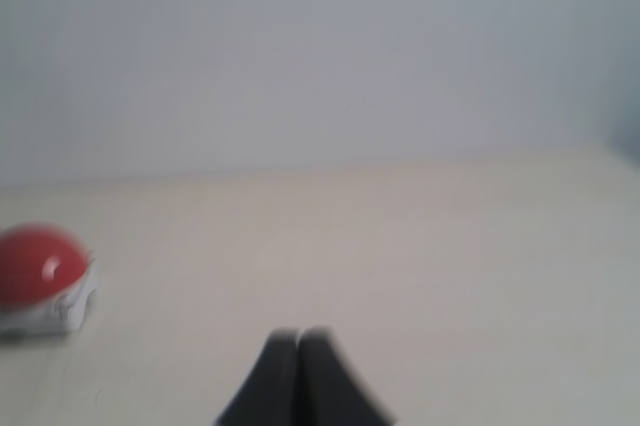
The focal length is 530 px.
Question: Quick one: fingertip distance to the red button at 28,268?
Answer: 14.3 inches in a straight line.

